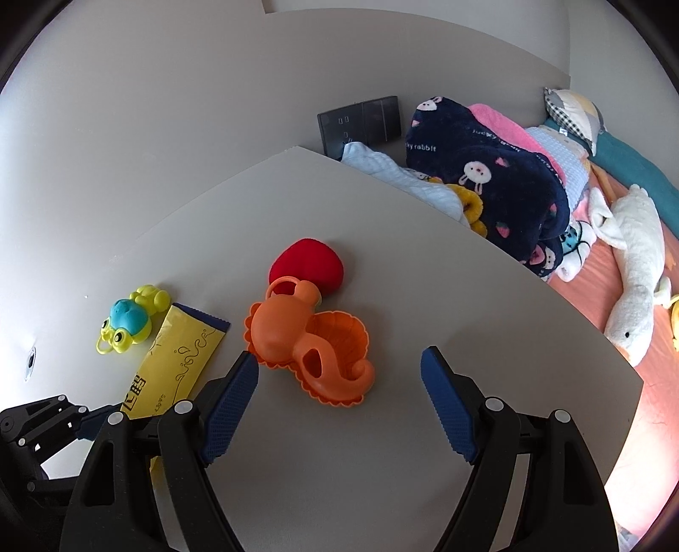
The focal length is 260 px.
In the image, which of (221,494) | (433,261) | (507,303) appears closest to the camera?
(221,494)

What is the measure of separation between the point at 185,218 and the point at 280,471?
0.291 metres

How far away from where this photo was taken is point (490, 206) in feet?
0.970

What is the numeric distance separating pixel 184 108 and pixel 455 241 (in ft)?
1.082

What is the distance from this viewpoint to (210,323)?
0.538ft

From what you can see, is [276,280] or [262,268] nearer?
[276,280]

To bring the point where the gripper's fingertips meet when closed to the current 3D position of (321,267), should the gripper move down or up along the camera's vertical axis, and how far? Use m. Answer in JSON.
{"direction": "up", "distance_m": 0.047}

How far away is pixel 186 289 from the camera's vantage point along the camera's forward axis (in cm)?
19.6

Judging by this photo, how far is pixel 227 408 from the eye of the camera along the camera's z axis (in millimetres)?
80

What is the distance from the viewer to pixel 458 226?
0.195 metres

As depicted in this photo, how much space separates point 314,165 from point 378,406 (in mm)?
275

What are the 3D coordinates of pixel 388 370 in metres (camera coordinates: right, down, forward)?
(0.027, 0.047, 0.136)

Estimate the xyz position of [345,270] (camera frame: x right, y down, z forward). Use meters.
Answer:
(0.004, -0.010, 0.183)

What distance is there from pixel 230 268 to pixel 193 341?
0.074m

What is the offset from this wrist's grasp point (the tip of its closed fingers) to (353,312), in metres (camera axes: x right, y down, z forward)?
(0.007, -0.020, 0.032)

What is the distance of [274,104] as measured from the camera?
0.285 metres

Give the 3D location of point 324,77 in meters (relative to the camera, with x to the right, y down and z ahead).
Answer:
(-0.022, -0.305, 0.293)

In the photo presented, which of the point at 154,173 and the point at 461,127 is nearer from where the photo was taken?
the point at 154,173

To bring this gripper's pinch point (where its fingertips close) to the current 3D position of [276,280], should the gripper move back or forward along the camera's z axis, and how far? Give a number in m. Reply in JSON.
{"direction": "forward", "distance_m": 0.024}

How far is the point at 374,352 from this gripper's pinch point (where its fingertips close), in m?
0.024

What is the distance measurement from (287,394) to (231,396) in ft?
0.178

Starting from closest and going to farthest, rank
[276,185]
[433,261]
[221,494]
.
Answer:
[221,494] → [433,261] → [276,185]

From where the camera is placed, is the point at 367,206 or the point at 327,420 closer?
the point at 327,420

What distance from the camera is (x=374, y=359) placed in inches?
5.53

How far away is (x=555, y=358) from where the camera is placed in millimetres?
117

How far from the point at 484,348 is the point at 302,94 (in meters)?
0.375

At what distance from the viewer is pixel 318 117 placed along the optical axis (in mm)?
333
